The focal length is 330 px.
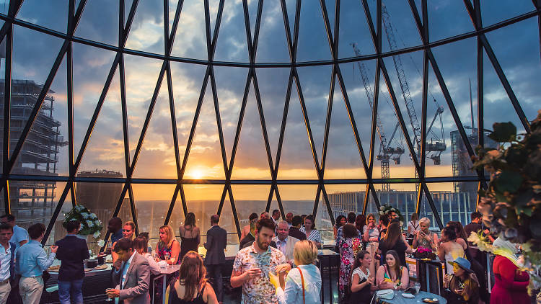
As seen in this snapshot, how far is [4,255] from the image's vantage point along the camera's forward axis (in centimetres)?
496

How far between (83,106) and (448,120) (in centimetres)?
1121

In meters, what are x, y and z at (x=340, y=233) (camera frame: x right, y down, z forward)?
(1.48, 1.74, 7.04)

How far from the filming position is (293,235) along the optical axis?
675 centimetres

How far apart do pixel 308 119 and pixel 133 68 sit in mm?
6166

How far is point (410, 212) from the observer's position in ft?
36.2

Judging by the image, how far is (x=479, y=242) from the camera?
2.22 m

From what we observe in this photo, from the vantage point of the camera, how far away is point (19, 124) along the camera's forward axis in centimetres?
896

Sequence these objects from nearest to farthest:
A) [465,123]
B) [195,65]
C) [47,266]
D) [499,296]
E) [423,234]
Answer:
[499,296] → [47,266] → [423,234] → [465,123] → [195,65]

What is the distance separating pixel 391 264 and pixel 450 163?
261 inches

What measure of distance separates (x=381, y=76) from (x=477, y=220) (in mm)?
5552

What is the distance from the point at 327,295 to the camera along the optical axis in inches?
306

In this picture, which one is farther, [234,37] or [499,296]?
[234,37]

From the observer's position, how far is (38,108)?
915 centimetres

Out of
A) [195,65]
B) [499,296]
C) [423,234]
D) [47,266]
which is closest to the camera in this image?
[499,296]

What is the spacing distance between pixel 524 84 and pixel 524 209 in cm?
878

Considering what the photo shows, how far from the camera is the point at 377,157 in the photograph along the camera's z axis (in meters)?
11.5

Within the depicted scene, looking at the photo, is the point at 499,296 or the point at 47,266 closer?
the point at 499,296

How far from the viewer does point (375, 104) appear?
1121 centimetres

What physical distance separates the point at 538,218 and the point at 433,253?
19.8 feet

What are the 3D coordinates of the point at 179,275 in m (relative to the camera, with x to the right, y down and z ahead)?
(-0.88, 1.21, 3.23)

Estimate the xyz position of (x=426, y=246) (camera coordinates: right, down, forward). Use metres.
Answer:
(3.64, 2.20, 7.72)

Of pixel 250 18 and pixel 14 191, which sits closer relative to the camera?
pixel 14 191
